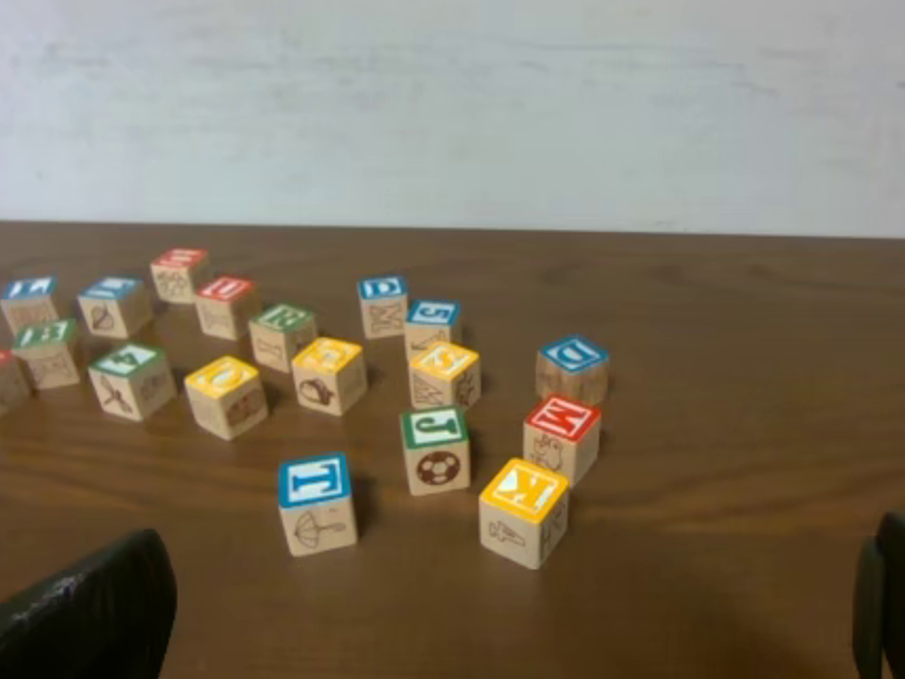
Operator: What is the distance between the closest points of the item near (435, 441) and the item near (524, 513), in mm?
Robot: 30 millimeters
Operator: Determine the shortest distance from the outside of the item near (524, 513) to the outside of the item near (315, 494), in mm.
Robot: 54 millimeters
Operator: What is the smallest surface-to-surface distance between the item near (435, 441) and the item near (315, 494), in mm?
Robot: 26 millimeters
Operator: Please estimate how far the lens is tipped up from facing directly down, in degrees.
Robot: 58 deg
